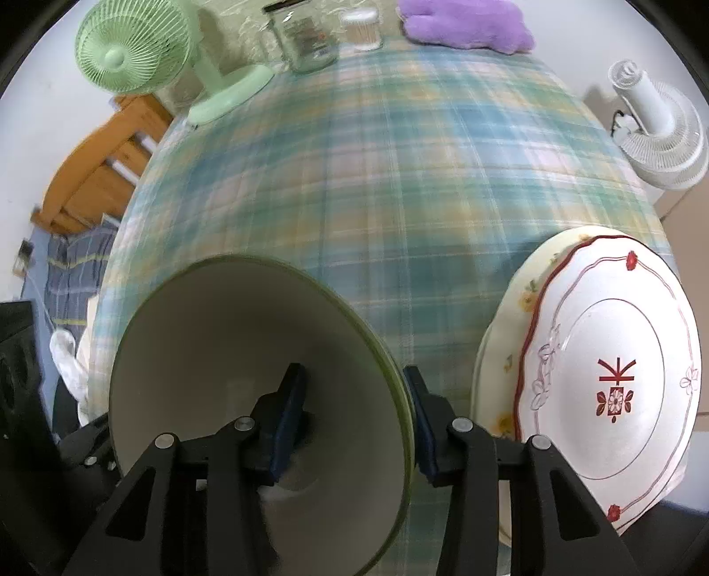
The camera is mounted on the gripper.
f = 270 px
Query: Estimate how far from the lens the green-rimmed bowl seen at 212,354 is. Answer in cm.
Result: 11.9 cm
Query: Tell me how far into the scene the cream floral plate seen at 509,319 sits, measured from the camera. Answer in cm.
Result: 11.7 cm
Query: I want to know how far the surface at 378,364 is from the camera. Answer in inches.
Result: 2.7 in
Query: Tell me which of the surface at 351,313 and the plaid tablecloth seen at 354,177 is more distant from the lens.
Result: the plaid tablecloth seen at 354,177
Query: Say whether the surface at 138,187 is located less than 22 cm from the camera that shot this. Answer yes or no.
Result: no
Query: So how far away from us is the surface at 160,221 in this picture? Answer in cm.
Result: 26.5 cm
